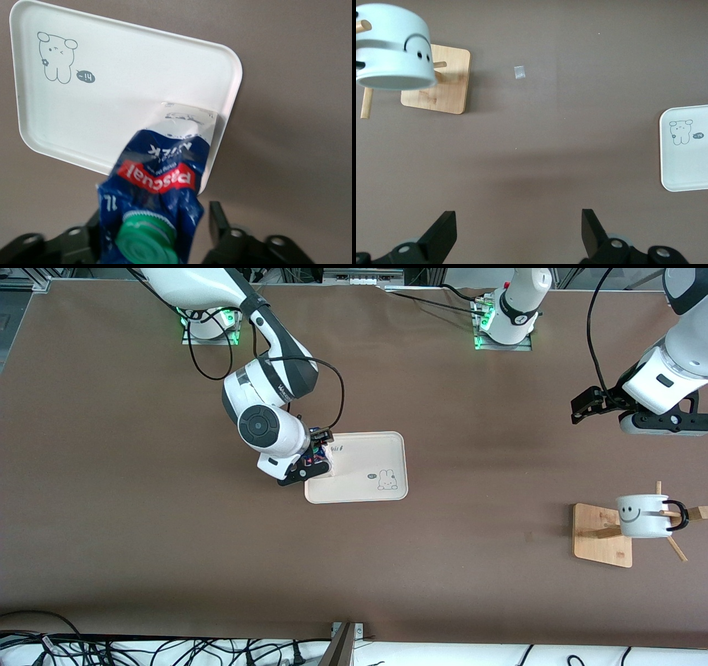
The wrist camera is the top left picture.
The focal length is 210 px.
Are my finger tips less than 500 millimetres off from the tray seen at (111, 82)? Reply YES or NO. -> YES
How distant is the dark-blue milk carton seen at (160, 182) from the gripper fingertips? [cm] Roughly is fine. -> Something like 4 centimetres.
